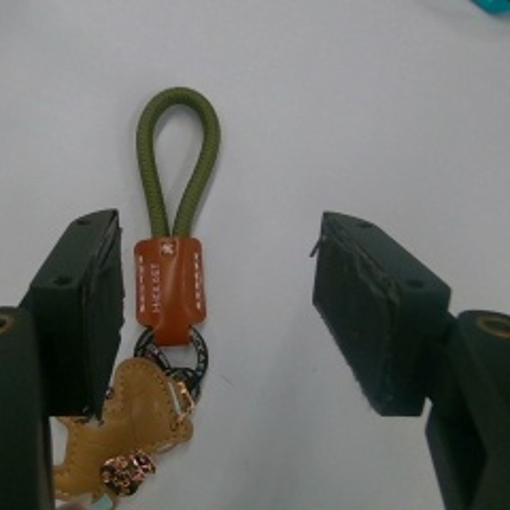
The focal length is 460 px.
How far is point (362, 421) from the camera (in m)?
0.18
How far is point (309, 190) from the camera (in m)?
0.20
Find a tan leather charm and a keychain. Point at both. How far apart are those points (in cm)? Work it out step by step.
Tan leather charm: pixel (145, 423), depth ≈ 16.1 cm
Keychain: pixel (107, 466), depth ≈ 15.9 cm
Difference in the image plane ≈ 1.9 cm
Depth difference = 16.1 - 15.9 = 0.2 cm
Straight-line distance = sqrt(difference in the image plane^2 + depth difference^2) = sqrt(1.9^2 + 0.2^2) = 1.9 cm
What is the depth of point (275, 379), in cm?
17.9
